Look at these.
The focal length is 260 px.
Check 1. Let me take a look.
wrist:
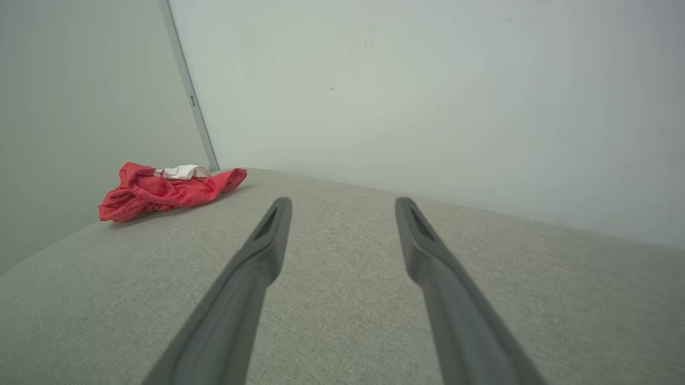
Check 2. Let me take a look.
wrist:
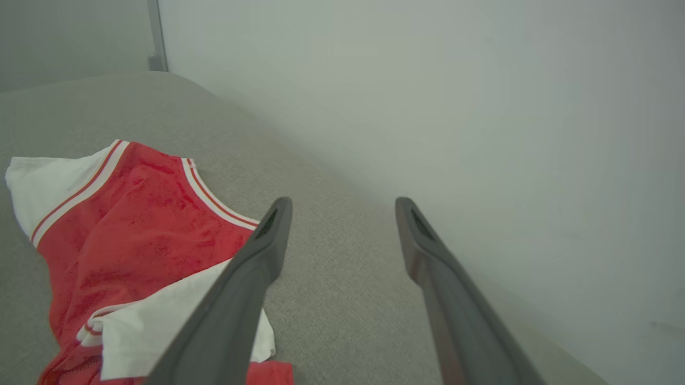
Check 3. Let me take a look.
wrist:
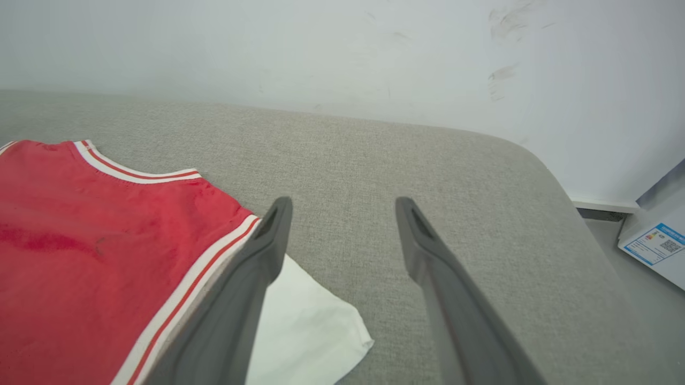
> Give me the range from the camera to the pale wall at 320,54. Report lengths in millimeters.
484
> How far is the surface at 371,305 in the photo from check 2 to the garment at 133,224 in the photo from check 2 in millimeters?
277
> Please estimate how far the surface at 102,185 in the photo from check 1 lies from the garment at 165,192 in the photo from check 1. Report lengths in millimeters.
515
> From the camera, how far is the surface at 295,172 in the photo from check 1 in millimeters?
837
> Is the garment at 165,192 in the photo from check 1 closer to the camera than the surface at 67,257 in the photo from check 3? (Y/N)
N
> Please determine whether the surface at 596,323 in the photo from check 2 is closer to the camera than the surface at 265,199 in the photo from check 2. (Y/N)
N
